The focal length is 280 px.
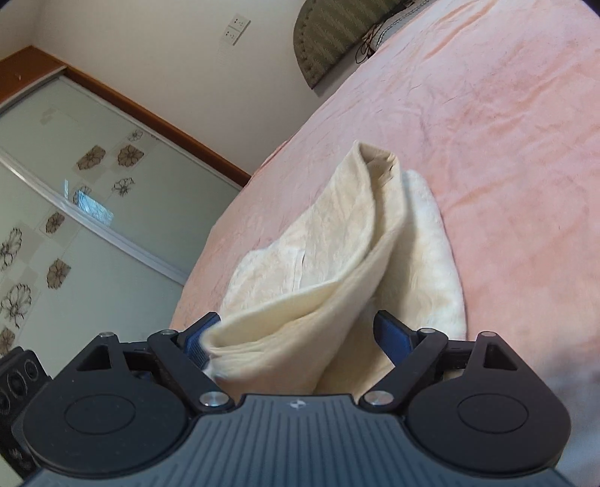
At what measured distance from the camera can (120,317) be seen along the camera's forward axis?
0.942 metres

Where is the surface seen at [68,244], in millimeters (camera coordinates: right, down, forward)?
(-996, -37, 900)

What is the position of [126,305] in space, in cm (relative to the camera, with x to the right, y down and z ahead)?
(-71.2, 21.3, 98.1)

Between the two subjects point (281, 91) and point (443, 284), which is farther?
point (281, 91)

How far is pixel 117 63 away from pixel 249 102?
99.1 centimetres

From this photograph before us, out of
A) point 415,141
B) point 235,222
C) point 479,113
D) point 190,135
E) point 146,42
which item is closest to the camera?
point 479,113

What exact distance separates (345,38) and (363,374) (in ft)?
4.573

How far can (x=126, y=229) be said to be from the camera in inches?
45.33

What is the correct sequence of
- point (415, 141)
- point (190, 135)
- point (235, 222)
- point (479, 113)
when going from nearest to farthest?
1. point (479, 113)
2. point (415, 141)
3. point (235, 222)
4. point (190, 135)

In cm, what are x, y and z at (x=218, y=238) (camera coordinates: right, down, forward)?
(-23.4, -4.2, 78.2)

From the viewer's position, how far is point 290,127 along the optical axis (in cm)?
148.6

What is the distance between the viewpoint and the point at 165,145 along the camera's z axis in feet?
5.010

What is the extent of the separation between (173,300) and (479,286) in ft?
3.991

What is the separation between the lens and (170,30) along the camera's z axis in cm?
106.2

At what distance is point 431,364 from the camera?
69 mm

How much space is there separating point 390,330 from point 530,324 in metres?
0.063

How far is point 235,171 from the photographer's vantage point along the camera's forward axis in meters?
1.728

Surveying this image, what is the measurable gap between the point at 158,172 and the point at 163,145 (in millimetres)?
245

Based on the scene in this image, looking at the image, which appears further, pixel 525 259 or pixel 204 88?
pixel 204 88

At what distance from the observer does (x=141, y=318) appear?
3.273 ft

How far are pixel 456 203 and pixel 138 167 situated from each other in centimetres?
162.1

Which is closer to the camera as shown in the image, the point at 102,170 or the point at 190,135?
the point at 102,170

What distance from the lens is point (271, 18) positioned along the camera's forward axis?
1011mm
